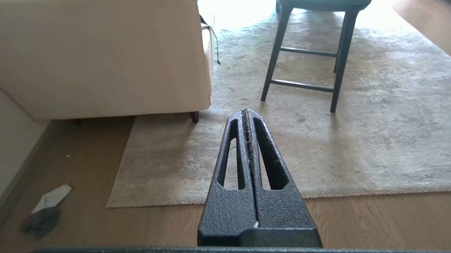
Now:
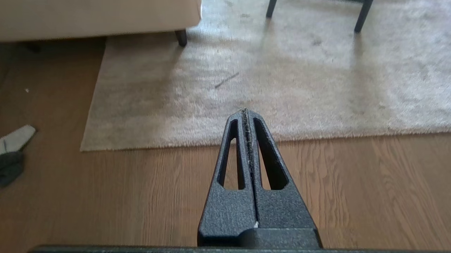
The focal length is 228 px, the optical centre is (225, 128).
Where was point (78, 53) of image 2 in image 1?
[112, 127]
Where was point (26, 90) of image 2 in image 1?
[68, 155]
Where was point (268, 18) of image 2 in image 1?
[263, 101]
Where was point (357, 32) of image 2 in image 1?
[332, 112]
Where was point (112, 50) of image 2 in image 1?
[139, 124]
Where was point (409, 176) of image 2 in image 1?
[385, 232]
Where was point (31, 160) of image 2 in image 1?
[65, 215]
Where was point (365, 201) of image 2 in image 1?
out of view
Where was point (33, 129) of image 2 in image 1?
[69, 188]
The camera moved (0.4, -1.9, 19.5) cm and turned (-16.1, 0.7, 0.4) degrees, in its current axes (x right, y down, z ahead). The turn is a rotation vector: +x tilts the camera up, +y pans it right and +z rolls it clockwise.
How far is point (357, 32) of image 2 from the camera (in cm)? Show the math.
Match in image 1: (332, 112)
Lens distortion: small
Without the rotation = (332, 112) rotated by (16.1, -0.7, -0.4) degrees = (335, 44)
Shift in x = 335 − 357 = -22 px
Pixels from centre = 335 − 225 = 110 px
Depth = (focal length × move right − pixels from centre × move ahead) ÷ shift = (228 × 0.4 − 110 × 19.5) ÷ (-22) = (91.2 − 2145) ÷ (-22) = -2053.8 ÷ (-22) = 93.4 cm
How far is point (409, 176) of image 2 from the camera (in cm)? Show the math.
Match in image 1: (385, 232)
Lens distortion: small
Without the rotation = (385, 232) rotated by (16.1, -0.7, -0.4) degrees = (369, 160)
Shift in x = 369 − 409 = -40 px
Pixels from centre = 369 − 225 = 144 px
Depth = (focal length × move right − pixels from centre × move ahead) ÷ shift = (228 × 0.4 − 144 × 19.5) ÷ (-40) = (91.2 − 2808) ÷ (-40) = -2716.8 ÷ (-40) = 67.9 cm
